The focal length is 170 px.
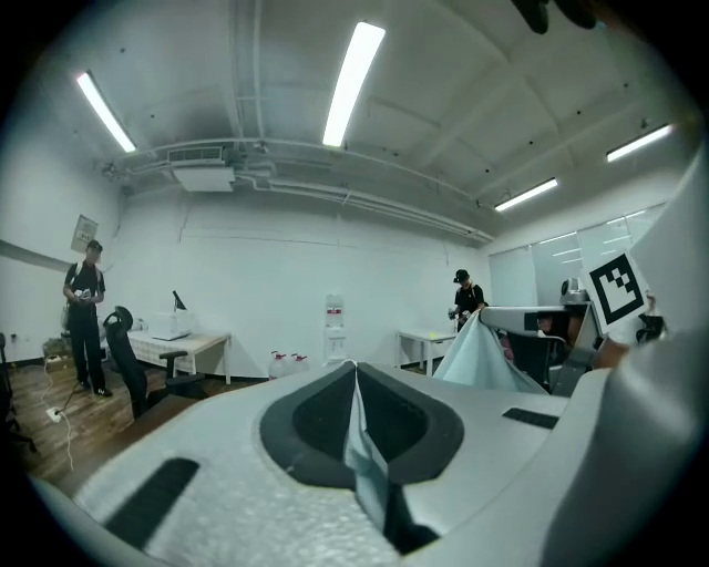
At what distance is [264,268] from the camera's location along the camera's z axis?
223.7 cm

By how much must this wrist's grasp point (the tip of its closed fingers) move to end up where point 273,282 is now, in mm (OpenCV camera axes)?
(-1177, -22, 2140)

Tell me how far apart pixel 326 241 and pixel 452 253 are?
9.411ft

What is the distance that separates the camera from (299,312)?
231.1cm

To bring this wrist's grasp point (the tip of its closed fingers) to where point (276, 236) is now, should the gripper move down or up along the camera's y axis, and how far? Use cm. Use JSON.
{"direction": "up", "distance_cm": 72.8}

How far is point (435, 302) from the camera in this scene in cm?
313.4

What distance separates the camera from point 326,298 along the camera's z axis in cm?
234.3

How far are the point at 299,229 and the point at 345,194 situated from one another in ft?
2.898

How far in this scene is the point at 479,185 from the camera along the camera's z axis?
2839 millimetres

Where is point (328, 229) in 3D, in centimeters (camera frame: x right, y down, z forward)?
(-43.3, -83.4, 264.4)

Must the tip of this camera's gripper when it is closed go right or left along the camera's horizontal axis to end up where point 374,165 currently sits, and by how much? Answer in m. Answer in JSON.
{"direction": "right", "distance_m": 0.324}

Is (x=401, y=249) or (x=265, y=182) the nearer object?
(x=265, y=182)

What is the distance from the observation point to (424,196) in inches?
125.09

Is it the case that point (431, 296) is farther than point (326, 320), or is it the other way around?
point (431, 296)

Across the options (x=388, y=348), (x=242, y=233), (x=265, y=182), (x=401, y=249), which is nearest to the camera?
(x=265, y=182)

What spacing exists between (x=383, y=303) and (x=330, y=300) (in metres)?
0.938

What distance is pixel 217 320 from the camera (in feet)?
6.278

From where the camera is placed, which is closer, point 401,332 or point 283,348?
point 283,348

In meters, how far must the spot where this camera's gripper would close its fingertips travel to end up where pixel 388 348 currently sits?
2.838

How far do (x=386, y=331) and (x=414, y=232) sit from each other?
2046 millimetres

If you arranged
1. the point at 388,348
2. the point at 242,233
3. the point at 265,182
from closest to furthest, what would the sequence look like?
1. the point at 265,182
2. the point at 242,233
3. the point at 388,348

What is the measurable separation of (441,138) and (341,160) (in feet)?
5.350

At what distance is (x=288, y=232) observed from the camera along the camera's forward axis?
242.7cm

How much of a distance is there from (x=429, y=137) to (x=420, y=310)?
2993 mm

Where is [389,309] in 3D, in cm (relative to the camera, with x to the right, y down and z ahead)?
(58.2, 48.8, 277.6)

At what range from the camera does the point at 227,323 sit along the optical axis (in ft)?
6.422

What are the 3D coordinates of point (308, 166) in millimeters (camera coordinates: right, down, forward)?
(-764, -1883, 2392)
